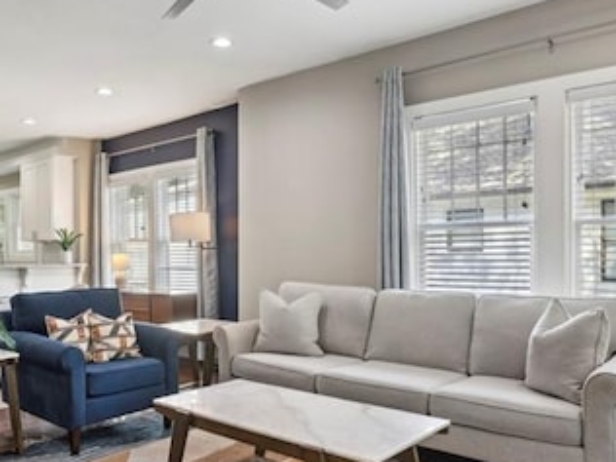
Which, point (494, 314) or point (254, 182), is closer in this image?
point (494, 314)

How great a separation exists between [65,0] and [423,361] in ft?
10.1

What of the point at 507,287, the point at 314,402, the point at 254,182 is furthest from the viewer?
the point at 254,182

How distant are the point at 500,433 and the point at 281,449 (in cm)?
121

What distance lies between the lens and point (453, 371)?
3602mm

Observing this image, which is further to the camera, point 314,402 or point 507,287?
point 507,287

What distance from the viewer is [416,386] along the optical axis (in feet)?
10.5

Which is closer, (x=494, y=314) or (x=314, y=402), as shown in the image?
(x=314, y=402)

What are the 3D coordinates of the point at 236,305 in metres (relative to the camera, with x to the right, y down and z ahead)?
(-0.73, 0.74, 5.78)

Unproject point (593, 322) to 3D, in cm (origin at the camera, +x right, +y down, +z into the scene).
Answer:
(137, 45, 300)

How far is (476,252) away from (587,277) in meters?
0.69

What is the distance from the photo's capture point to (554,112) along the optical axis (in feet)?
12.3

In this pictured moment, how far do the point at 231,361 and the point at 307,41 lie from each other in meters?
2.36

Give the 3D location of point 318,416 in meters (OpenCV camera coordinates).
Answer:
(0.04, 0.81, 2.58)

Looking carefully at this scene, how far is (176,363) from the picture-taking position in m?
3.95

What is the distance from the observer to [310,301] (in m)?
4.19

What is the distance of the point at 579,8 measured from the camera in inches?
144

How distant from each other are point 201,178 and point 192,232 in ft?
2.95

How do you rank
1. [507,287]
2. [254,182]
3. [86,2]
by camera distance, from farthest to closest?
1. [254,182]
2. [507,287]
3. [86,2]

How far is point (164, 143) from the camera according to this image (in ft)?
21.8

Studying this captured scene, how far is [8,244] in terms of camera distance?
8821 millimetres

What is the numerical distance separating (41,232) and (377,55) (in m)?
5.04

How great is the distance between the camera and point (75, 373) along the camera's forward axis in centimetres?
325
